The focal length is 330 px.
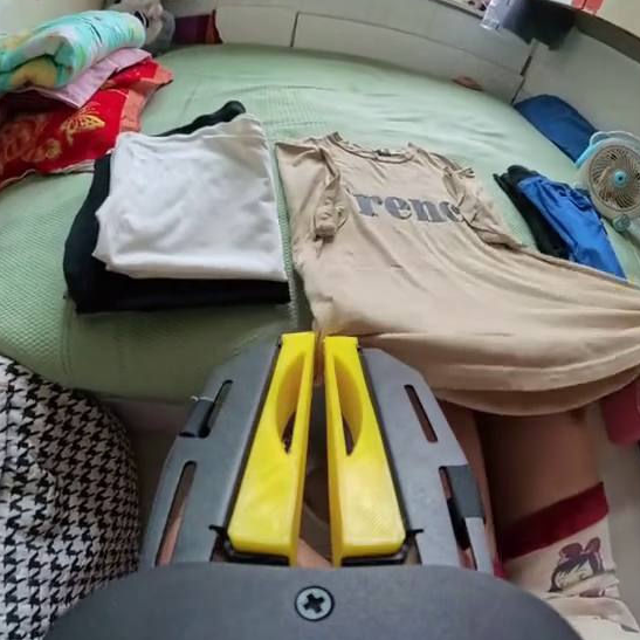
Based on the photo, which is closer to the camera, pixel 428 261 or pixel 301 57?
pixel 428 261

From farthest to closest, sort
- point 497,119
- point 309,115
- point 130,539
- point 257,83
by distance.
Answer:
point 497,119 > point 257,83 > point 309,115 > point 130,539

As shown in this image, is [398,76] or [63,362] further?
[398,76]

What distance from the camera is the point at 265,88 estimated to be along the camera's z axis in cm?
105.4

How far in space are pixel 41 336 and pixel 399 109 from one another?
4.430 ft

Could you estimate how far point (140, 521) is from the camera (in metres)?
0.667

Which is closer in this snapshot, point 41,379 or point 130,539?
point 41,379

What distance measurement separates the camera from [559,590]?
0.309m

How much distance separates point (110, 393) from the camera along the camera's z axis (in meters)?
0.453

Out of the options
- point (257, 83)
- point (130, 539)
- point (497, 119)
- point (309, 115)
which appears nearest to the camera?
point (130, 539)

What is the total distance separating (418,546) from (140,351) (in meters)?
0.484

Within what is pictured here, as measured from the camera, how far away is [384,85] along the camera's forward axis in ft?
4.373

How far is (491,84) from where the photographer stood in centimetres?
180.8

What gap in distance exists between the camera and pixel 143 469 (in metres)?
0.757

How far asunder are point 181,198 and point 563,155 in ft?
6.311

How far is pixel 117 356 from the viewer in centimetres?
43.6

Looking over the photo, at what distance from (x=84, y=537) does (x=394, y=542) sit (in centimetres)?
66.4

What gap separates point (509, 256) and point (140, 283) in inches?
27.66

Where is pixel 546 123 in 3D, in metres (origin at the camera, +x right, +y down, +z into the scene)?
(1.363, -1.235, 1.531)

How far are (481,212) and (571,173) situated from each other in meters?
1.008

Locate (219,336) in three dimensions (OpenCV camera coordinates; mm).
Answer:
(-151, 23, 479)

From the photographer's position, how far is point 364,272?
1.852 ft

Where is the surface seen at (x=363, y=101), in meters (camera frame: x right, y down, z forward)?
(0.163, -0.850, 1.124)
